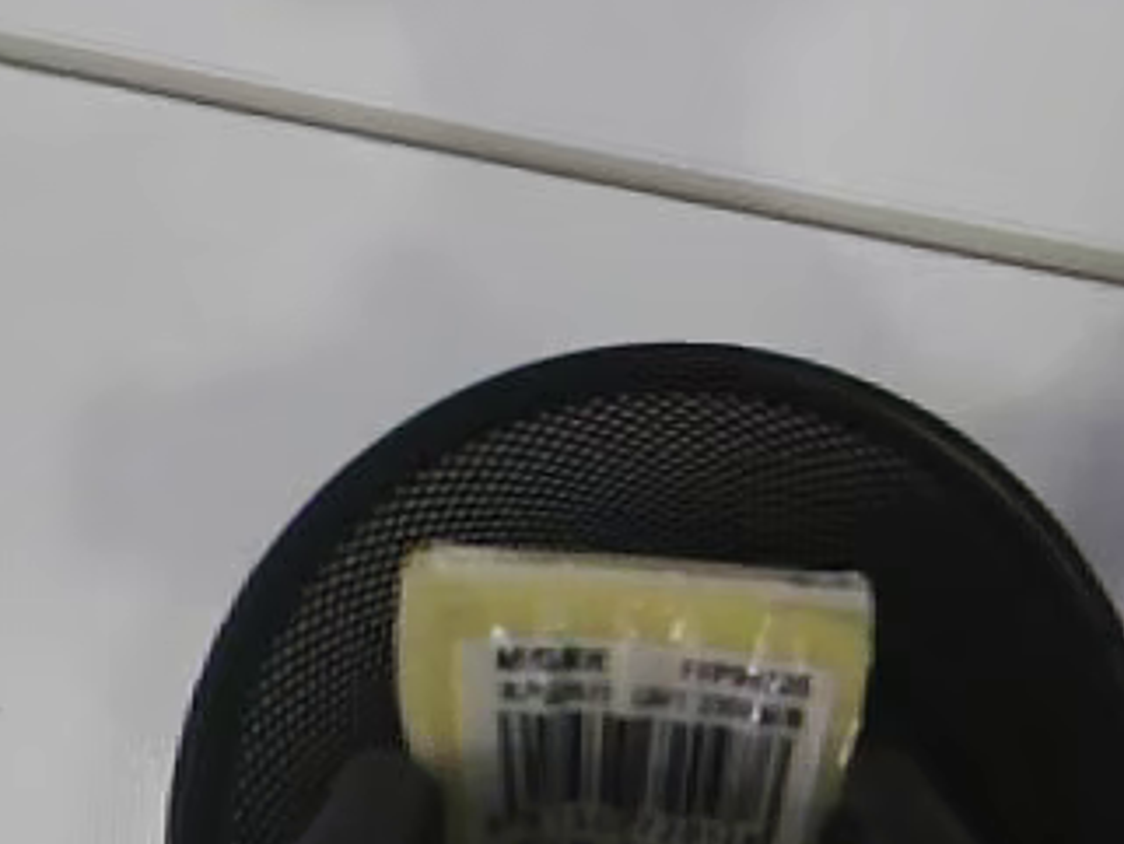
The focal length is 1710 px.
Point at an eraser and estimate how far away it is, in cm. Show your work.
Pixel: (635, 723)
Endpoints: (397, 713), (855, 748)
Size in the image = √((855 - 397)² + (748 - 713)²) = 459 px
True size ≈ 3.0 cm
Depth = focal length · true size / size in the image = 1710 · 3.0 / 459 = 11.2 cm
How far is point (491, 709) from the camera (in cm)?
11.1
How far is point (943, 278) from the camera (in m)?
0.26
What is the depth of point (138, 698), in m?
0.26
